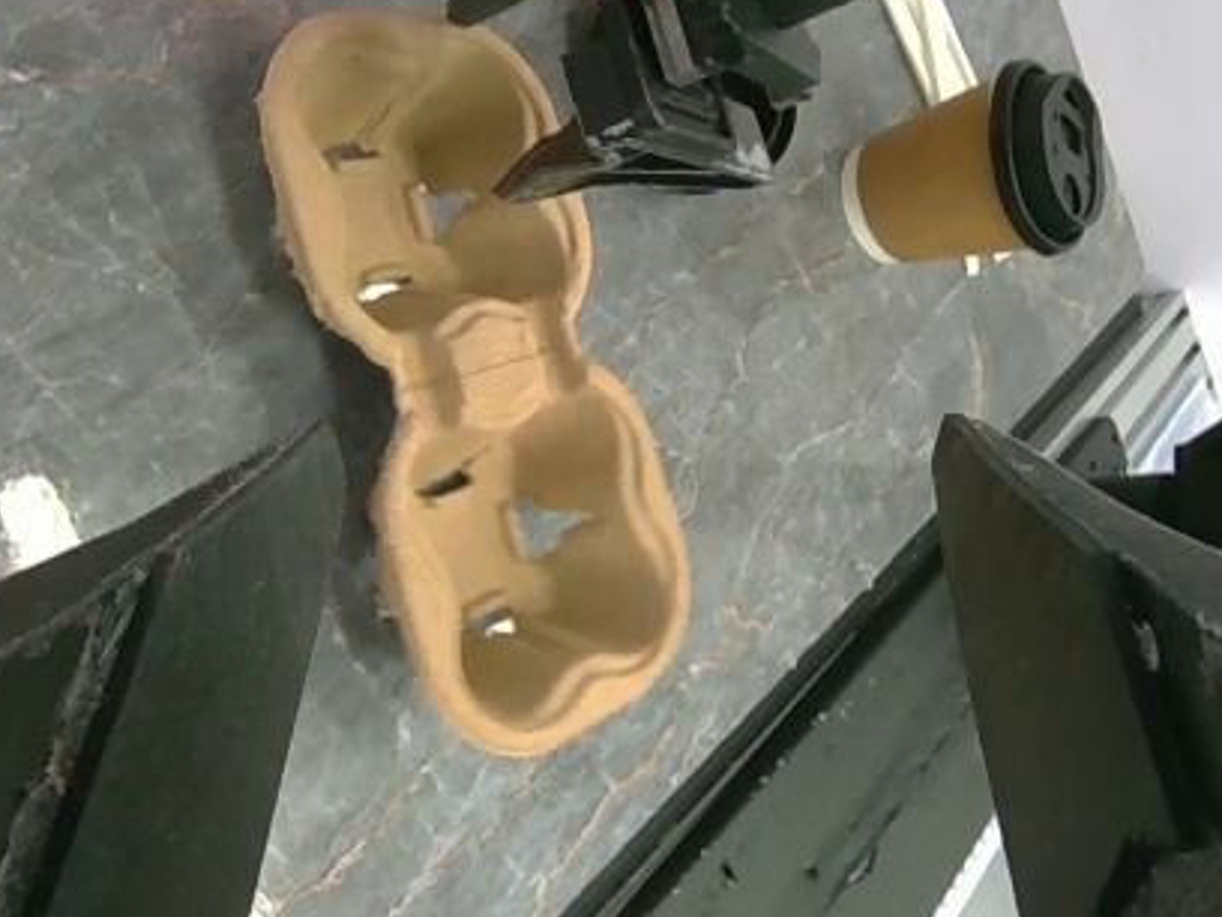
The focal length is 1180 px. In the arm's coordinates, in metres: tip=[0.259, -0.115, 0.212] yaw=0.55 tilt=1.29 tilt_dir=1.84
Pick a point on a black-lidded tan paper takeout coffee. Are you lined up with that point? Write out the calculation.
Black-lidded tan paper takeout coffee: pixel (980, 169)
Where the gripper would land if lowered straight down: (70, 550)
Offset right in the picture ≈ 0.331 m
Offset up in the picture ≈ 0.177 m
Picture right, in the arm's axes = (cos(yaw), sin(yaw)) = (cos(0.55), sin(0.55)) = (0.853, 0.523)
Picture up, in the arm's axes = (-sin(yaw), cos(yaw)) = (-0.523, 0.853)
Move = offset right × picture right + offset up × picture up = 0.331 × (0.853, 0.523) + 0.177 × (-0.523, 0.853) = (0.190, 0.324) m
New position = tip + move = (0.259, -0.115) + (0.190, 0.324) = (0.449, 0.209) m
Length of the move = √(0.190² + 0.324²) = 0.376 m
Lined up (within 0.02 m)? 0.376 ≥ 0.02, so no
